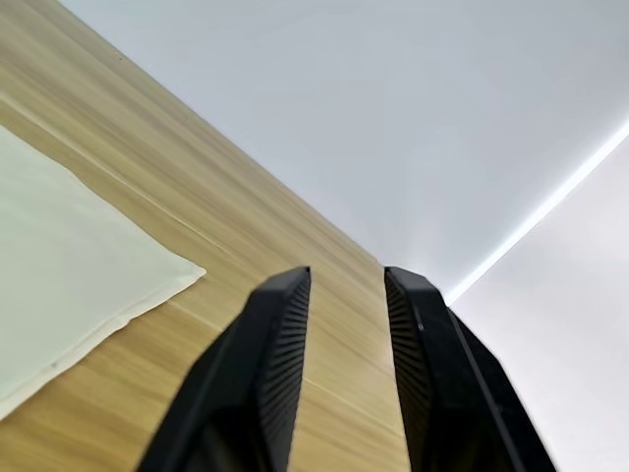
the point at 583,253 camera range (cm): 62.1
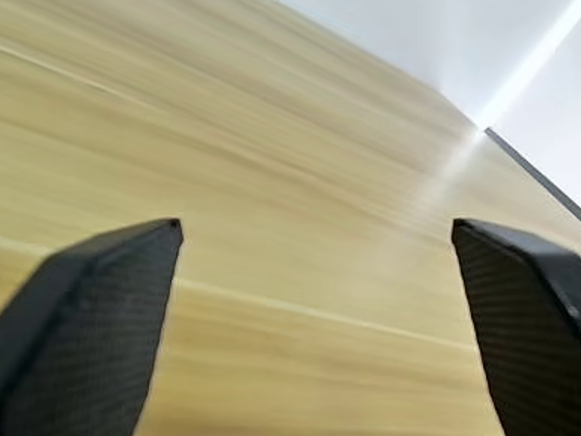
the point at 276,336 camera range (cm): 17.0
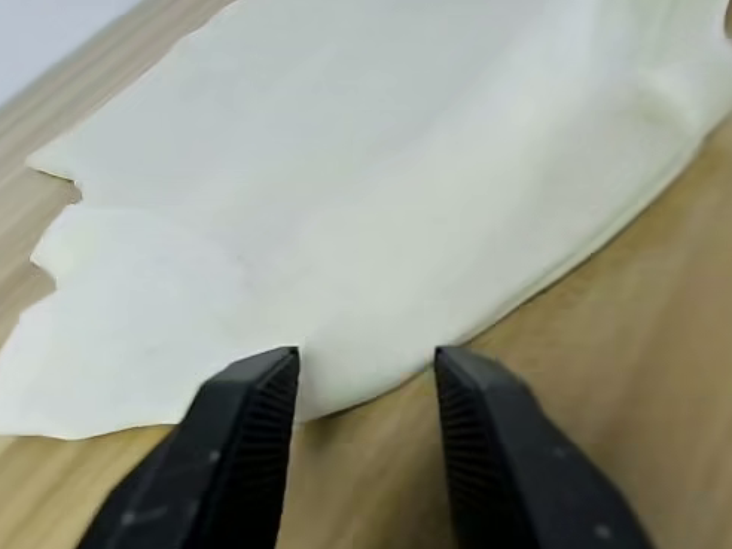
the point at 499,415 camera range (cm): 6.6
